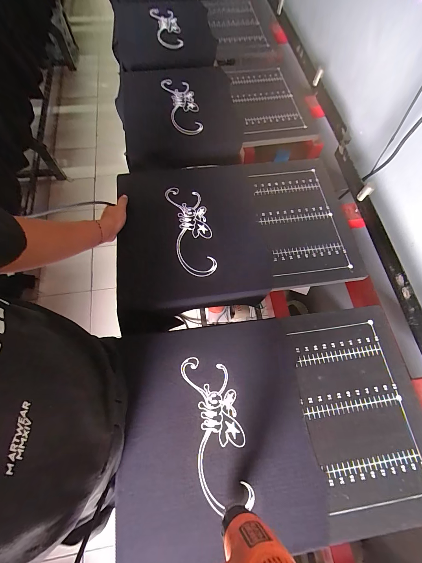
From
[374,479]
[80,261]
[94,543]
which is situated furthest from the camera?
[80,261]

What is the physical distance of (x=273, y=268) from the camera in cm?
60.4

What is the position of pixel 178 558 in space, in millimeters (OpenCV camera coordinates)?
(-52, 447, 371)

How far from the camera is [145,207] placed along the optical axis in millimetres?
711

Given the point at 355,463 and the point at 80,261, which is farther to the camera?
the point at 80,261

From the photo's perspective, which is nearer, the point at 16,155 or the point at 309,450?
the point at 309,450

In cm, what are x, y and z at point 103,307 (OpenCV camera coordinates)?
(-69.8, 18.3, 163.2)

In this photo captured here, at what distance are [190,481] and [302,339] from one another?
0.34m

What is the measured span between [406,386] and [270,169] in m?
0.64

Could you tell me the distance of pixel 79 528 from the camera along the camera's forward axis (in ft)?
1.24

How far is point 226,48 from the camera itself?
103.8 cm

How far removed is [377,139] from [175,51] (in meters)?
0.88

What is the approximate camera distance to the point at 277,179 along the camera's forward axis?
2.380 ft

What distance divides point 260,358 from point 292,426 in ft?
0.46

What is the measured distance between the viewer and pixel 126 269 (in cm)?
60.4

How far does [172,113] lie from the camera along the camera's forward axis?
2.729ft

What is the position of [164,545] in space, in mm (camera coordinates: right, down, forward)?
(-76, 434, 380)

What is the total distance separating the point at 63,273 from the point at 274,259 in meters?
1.58

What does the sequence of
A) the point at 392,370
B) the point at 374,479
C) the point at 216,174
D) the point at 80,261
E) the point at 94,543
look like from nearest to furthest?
the point at 374,479 < the point at 392,370 < the point at 216,174 < the point at 94,543 < the point at 80,261

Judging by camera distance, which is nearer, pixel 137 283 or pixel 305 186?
pixel 137 283

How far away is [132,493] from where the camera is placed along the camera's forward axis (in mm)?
413

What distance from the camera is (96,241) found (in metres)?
0.57

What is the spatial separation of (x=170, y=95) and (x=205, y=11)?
711 mm
